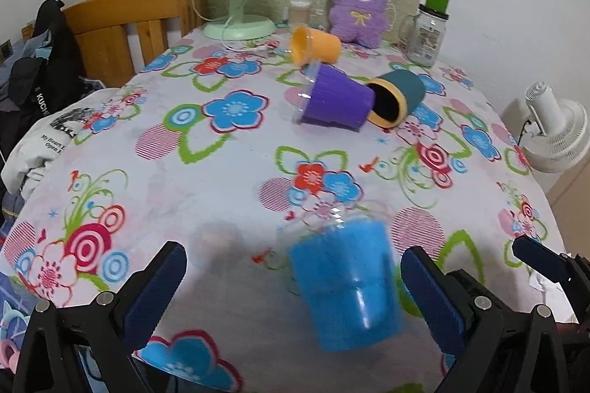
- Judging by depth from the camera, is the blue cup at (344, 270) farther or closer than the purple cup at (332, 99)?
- closer
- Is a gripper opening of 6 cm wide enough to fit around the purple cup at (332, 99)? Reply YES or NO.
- NO
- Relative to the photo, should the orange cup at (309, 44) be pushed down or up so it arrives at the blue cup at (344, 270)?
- down
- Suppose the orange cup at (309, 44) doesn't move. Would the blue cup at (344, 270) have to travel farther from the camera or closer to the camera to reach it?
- farther
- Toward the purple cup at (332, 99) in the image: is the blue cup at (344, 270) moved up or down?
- up
